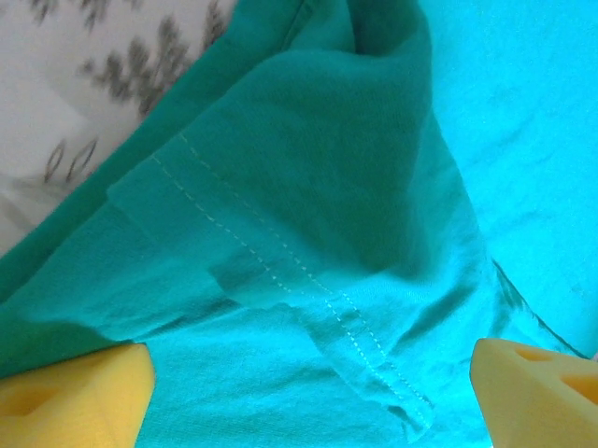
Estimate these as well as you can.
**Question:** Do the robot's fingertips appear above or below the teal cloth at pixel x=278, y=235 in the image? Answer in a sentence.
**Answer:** The robot's fingertips appear below the teal cloth at pixel x=278, y=235 in the image.

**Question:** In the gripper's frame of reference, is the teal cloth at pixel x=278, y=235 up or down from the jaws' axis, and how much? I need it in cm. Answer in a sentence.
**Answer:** In gripper coordinates, the vertical correction needed to align with the teal cloth at pixel x=278, y=235 is 3.1 centimetres up.

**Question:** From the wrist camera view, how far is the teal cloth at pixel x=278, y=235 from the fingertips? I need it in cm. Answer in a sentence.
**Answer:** The straight-line distance between the gripper tips and the teal cloth at pixel x=278, y=235 is 3.3 centimetres.

